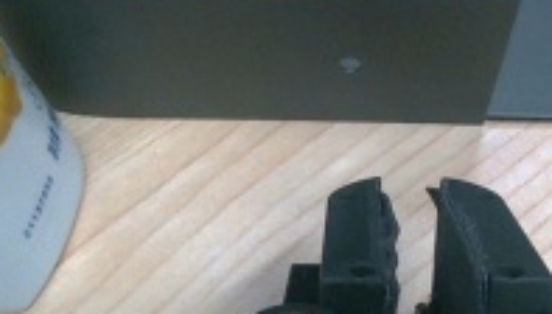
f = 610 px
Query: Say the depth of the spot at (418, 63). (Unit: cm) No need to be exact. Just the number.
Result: 13
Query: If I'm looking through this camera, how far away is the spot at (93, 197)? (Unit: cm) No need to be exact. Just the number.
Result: 15
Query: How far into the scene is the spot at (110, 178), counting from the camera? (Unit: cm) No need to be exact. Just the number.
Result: 15
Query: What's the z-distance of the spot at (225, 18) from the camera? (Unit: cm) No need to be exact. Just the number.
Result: 13
